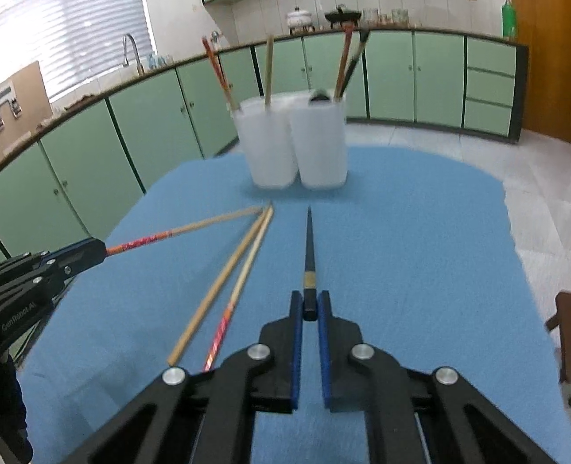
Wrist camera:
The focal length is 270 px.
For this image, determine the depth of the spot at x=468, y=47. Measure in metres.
1.121
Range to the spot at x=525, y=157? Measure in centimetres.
121.4
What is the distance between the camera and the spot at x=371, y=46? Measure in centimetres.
146.9
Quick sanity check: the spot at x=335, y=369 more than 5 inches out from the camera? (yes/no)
no
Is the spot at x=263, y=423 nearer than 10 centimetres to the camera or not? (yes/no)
no
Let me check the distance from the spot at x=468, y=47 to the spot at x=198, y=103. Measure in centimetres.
179.6
